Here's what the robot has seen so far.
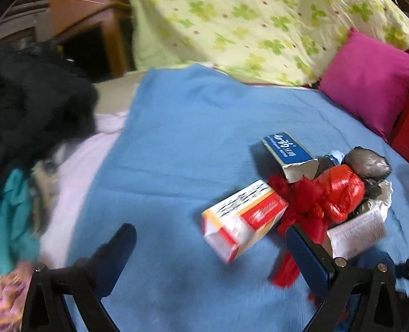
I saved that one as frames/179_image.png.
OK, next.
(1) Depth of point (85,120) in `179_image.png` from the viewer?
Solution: 15.8 in
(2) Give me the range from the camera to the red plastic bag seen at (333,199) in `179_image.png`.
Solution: 5.2 in
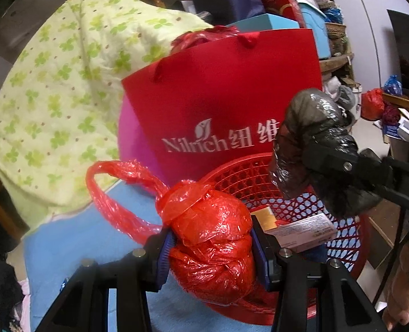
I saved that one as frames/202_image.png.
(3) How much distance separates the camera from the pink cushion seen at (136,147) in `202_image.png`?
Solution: 17.8 in
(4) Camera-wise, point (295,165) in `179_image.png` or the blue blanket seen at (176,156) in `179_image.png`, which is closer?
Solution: point (295,165) in `179_image.png`
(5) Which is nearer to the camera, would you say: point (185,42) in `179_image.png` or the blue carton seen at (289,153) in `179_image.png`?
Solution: the blue carton seen at (289,153) in `179_image.png`
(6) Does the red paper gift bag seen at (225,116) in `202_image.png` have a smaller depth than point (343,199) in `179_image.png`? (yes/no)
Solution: no
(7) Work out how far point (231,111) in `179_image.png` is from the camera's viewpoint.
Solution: 15.9 in
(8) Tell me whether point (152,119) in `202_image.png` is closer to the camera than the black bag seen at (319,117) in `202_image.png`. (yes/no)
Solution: no
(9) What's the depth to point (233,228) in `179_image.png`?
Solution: 5.6 in
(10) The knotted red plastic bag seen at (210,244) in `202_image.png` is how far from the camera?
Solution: 3.2 in
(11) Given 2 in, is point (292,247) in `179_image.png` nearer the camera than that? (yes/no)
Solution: no
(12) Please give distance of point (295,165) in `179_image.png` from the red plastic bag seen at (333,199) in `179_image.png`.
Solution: 3.1 in
